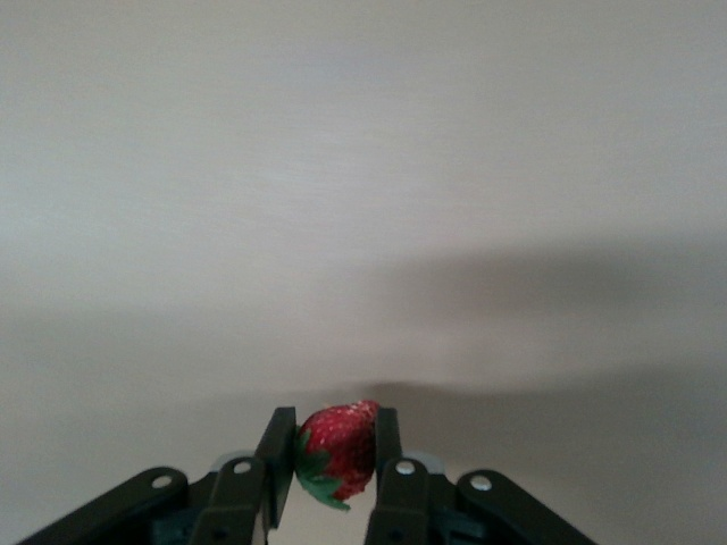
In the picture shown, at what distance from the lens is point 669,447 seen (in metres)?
0.180

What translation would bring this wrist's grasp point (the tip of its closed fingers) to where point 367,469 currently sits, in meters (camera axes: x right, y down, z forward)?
(0.011, 0.005, -0.019)

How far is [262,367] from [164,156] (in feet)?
0.369

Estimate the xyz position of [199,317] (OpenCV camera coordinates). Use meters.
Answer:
(-0.082, 0.021, 0.216)

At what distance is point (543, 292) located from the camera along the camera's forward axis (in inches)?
7.22

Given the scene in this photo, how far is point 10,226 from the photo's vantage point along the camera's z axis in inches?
9.19

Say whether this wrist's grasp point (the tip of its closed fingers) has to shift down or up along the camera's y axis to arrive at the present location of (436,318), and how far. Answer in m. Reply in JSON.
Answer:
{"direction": "up", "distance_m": 0.040}

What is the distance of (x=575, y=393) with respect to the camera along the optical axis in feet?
0.607

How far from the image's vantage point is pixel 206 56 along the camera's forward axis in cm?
20.1

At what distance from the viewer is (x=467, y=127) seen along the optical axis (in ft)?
0.598

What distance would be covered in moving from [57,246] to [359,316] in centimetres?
16.5

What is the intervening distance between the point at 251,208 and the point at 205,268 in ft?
0.125

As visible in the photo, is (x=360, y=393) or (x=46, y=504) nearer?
(x=360, y=393)

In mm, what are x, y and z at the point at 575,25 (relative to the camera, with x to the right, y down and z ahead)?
(82, -97, 170)

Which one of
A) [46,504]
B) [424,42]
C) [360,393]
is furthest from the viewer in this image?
[46,504]

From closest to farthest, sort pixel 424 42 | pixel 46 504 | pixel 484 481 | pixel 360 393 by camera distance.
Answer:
pixel 484 481
pixel 424 42
pixel 360 393
pixel 46 504

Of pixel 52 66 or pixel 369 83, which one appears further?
pixel 52 66

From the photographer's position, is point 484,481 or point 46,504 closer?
point 484,481

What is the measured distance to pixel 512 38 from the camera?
0.175m

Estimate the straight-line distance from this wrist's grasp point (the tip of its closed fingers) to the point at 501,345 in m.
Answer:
0.079

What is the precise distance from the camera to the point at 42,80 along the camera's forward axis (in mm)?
220

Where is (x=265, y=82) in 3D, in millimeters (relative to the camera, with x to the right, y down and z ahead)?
(-46, -87, 197)

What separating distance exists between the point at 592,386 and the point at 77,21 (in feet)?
0.960

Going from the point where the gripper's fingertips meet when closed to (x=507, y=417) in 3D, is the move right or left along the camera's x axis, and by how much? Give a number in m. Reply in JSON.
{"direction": "right", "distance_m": 0.072}

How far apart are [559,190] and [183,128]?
0.562 feet

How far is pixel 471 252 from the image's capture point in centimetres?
18.7

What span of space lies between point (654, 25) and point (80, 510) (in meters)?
0.239
